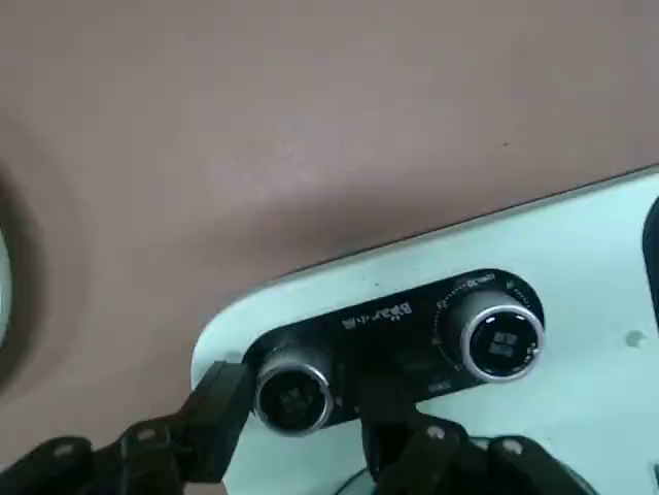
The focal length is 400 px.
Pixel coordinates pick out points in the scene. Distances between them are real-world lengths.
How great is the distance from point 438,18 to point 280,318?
17.2 cm

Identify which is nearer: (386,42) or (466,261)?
(466,261)

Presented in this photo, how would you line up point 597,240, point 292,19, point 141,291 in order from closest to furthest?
point 597,240 → point 292,19 → point 141,291

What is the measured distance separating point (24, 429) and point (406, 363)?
0.238m

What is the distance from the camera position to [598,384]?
173 mm

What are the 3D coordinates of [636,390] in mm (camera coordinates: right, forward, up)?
(134, 174, -61)

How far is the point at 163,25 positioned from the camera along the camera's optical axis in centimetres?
20.8

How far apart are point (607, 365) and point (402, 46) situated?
18.1 cm

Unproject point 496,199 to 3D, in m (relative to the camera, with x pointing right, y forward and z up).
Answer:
(0.090, 0.219, 0.029)

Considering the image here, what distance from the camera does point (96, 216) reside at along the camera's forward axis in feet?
0.730

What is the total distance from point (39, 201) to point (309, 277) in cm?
16.8

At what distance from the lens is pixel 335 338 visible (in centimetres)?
17.2

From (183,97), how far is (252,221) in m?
0.075

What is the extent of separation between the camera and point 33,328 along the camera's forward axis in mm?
232

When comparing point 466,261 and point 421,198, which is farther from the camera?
point 421,198

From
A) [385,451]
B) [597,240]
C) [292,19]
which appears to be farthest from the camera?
[292,19]

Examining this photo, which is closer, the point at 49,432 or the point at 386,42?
the point at 386,42

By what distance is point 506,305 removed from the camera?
14.9 cm

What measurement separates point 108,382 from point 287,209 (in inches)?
5.90

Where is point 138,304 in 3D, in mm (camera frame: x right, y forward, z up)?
(-113, 230, -31)

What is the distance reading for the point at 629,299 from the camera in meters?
0.167

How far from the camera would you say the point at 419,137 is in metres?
0.215

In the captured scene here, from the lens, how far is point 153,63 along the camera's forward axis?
211 millimetres
